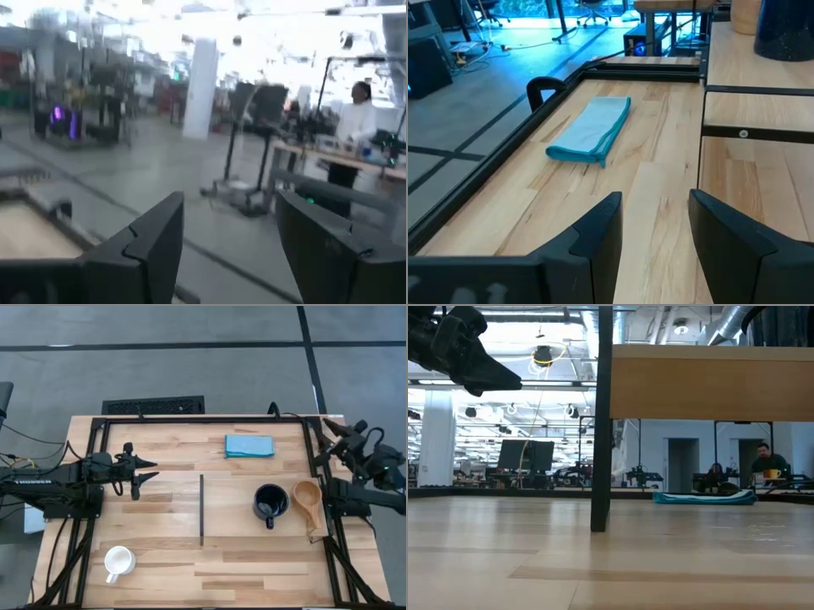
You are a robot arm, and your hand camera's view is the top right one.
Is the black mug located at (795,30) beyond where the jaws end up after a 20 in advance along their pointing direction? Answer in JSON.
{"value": false}
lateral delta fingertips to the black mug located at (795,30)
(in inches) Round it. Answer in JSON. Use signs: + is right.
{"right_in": 8}
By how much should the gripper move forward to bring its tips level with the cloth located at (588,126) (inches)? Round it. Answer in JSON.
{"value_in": 16}
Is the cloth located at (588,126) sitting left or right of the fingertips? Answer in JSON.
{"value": "left"}
